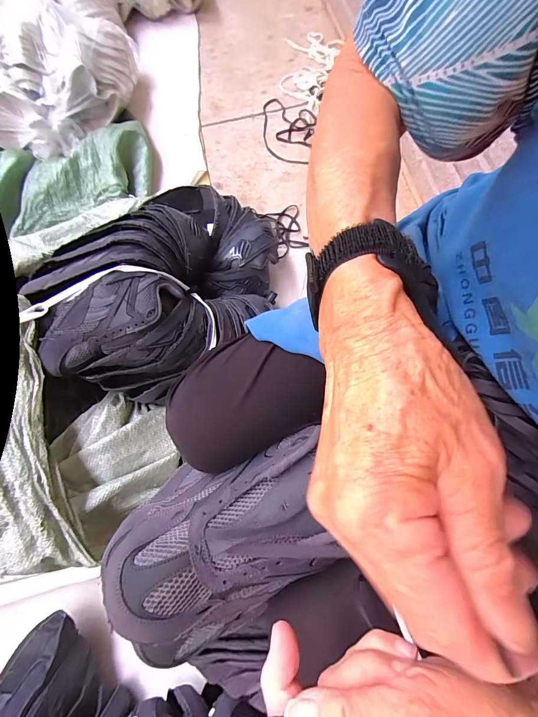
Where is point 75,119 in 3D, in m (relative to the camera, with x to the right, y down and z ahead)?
(-0.553, -0.682, 0.942)

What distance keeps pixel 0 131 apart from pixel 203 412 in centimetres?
118.4

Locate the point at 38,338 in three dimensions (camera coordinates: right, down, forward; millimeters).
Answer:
(-345, -30, 494)

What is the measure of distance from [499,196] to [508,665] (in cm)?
25.8

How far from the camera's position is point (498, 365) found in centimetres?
25.1

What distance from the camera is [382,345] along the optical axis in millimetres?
129

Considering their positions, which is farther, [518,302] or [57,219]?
[57,219]

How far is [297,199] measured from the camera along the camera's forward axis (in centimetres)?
91.1

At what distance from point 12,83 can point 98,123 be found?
20.5 centimetres

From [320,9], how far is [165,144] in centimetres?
90.7

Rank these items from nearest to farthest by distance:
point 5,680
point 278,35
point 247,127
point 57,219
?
point 5,680 → point 57,219 → point 247,127 → point 278,35

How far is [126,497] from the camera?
0.569 meters

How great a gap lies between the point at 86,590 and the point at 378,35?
0.840 m

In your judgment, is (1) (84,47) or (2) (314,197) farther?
(1) (84,47)

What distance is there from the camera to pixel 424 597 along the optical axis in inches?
3.78

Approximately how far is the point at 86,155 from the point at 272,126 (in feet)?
1.805

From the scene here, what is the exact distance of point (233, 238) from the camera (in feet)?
2.286

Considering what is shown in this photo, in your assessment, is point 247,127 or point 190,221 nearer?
point 190,221

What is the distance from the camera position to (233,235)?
696 millimetres

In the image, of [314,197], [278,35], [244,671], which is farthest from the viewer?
[278,35]

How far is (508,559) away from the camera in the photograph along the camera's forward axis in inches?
4.06

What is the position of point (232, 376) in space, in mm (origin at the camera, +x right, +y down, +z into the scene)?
(-32, 16, 289)

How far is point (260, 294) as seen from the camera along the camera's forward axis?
74.1 cm
